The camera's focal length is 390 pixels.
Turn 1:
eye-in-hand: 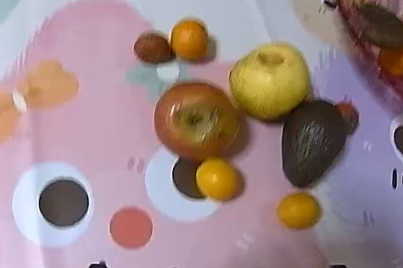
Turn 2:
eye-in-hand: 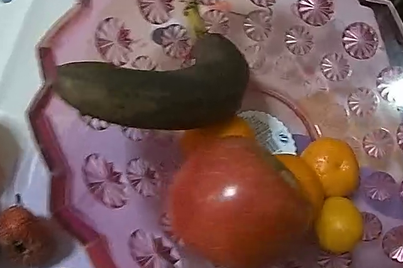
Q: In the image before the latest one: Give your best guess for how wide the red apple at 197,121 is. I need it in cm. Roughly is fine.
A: Roughly 8 cm.
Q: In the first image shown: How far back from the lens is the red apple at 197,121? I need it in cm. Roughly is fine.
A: Roughly 29 cm.
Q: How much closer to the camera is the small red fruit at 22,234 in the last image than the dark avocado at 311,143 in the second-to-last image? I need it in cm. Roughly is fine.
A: 13 cm.
